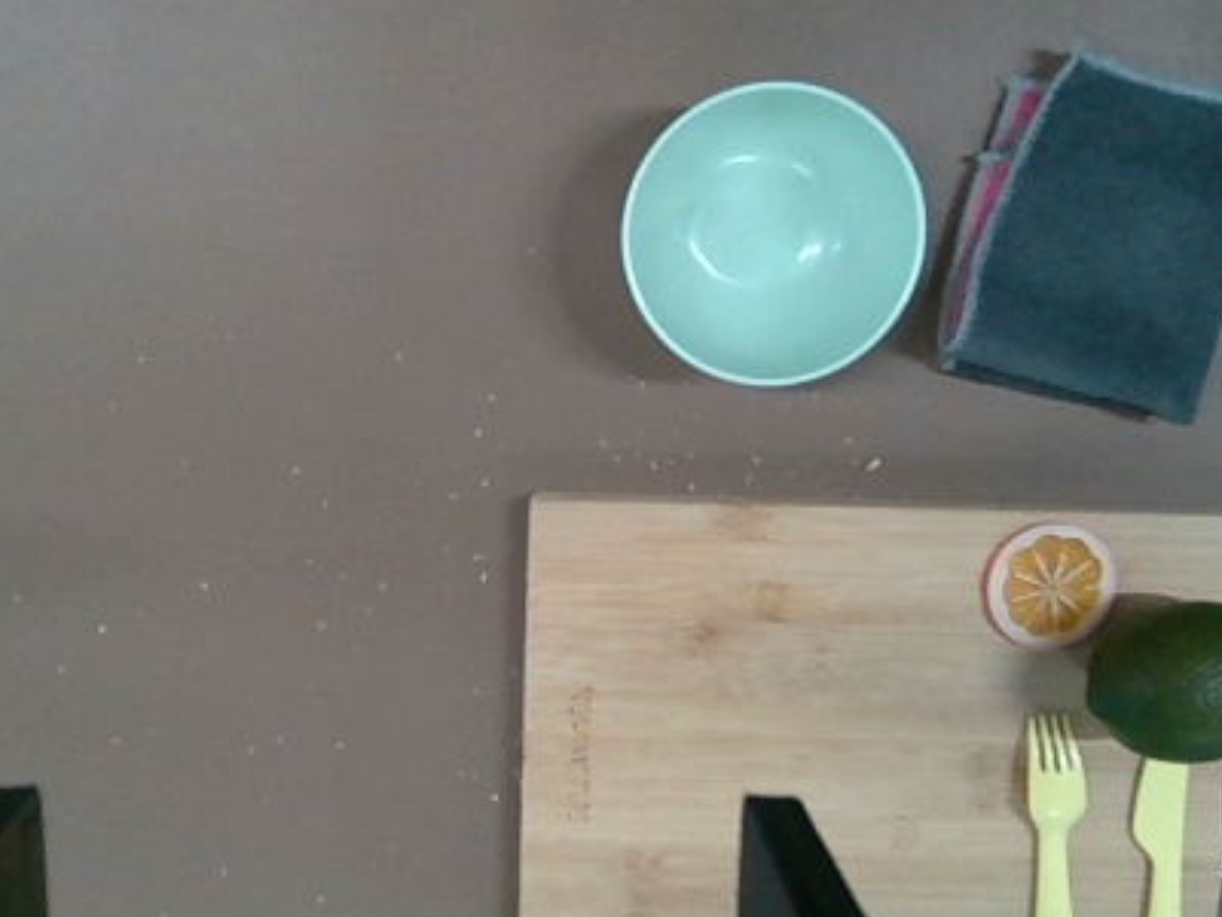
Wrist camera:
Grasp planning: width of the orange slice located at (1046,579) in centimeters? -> approx. 5.9 centimeters
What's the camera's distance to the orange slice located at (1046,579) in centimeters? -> approx. 52.1 centimeters
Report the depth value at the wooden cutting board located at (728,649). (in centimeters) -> approx. 53.3 centimeters
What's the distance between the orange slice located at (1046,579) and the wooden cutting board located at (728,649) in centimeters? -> approx. 14.3 centimeters
